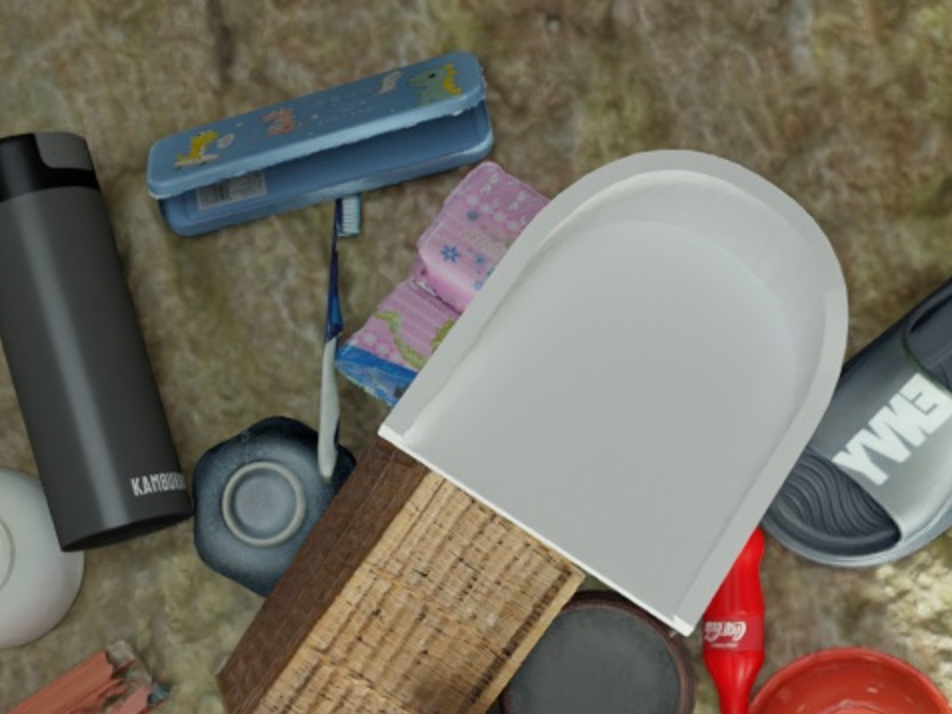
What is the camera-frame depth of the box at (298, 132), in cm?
108.5
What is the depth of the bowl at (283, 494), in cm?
109.5
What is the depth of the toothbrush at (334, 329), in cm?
108.9
